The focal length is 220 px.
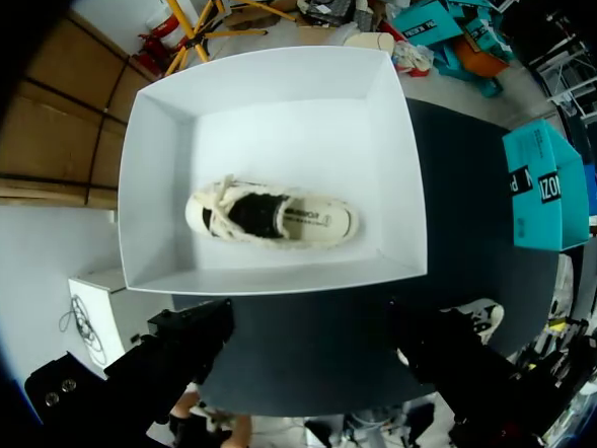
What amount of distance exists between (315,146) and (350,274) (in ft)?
0.697

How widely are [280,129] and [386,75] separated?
0.640 ft

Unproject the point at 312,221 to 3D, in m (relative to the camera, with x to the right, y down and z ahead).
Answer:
(0.021, -0.004, 0.315)

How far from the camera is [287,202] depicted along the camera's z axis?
0.279 metres

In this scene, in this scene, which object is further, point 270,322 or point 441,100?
point 441,100

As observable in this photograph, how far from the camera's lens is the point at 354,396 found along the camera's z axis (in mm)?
337

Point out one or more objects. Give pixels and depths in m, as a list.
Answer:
- box (162, 161): 0.309 m

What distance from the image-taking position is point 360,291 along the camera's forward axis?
1.110ft

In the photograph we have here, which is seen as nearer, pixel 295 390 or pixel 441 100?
pixel 295 390

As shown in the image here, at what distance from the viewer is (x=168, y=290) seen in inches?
8.66

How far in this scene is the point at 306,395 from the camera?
1.119 feet

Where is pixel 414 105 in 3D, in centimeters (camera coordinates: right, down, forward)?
(22.8, -23.9, 33.7)

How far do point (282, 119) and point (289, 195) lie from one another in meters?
0.154

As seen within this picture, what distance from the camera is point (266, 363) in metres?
0.344

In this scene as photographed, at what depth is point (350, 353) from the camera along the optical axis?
0.338 meters

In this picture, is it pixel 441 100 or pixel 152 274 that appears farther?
pixel 441 100

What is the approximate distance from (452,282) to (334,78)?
1.391 ft

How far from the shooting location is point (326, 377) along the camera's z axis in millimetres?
340
